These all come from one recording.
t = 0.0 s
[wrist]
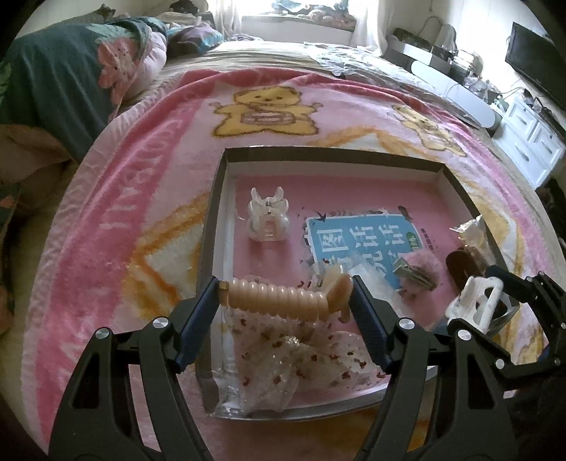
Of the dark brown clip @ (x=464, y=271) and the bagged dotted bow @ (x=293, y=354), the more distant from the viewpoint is the dark brown clip.
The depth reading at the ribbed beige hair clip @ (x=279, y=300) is 11.3 cm.
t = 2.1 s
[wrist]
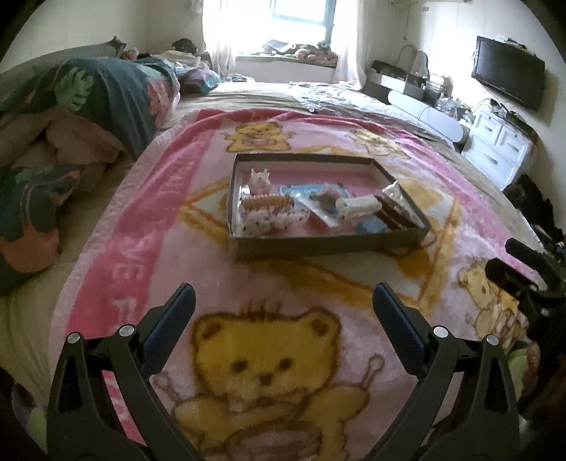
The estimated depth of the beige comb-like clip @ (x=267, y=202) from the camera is 30.2 cm.
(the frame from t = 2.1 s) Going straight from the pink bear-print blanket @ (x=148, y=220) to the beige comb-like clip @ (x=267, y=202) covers 19.7 cm.
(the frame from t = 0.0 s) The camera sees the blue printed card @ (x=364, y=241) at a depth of 19.3 cm.
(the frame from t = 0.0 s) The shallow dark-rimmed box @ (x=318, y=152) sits 22.6 cm from the camera.
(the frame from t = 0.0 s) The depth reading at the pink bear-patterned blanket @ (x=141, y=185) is 22.3 cm.
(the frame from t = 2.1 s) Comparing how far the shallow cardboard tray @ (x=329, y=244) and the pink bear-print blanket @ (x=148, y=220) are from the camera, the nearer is the shallow cardboard tray.
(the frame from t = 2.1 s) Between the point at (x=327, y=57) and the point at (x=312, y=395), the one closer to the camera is the point at (x=312, y=395).
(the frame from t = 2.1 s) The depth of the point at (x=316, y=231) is 30.4 cm.
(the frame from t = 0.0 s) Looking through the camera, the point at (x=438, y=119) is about 46.5 cm away.
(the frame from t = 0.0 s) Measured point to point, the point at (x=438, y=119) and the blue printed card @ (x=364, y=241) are 57.4 cm apart.
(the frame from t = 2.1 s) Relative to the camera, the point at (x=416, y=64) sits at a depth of 199.2 cm.
